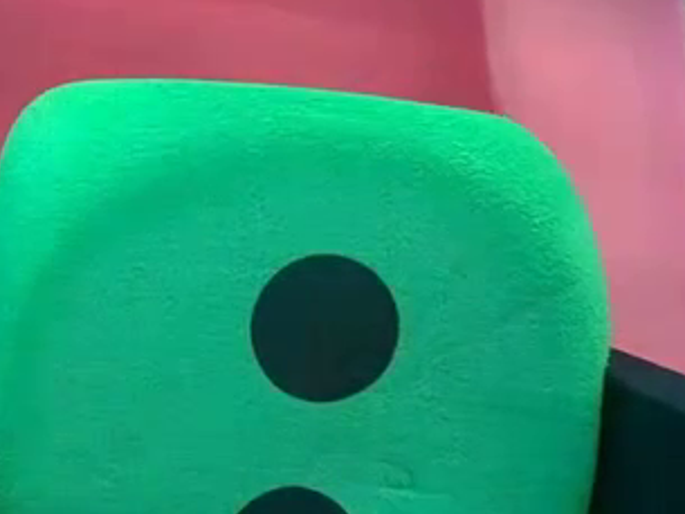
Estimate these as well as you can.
what is distance of the green die located at (281, 414) to the camera
No need to be exact. -> 8 cm.
For this image, determine the depth of the surface at (641, 492). No need to be exact. -> 9 cm.
Checking: how far is the surface at (138, 494) from my camera right now? No need to be exact. -> 8 cm.
For this image, determine the depth of the surface at (367, 155). No need to be exact. -> 8 cm.
From the camera, how far is the surface at (378, 398)? No need to be exact. -> 8 cm.
What distance is there between the surface at (679, 391) and the green die located at (281, 414)? No need to be exact. -> 5 cm.
what depth is the surface at (209, 274) at
No need to be exact. -> 8 cm.
Distance of the surface at (68, 438) from the lens? No need to be exact. -> 7 cm.
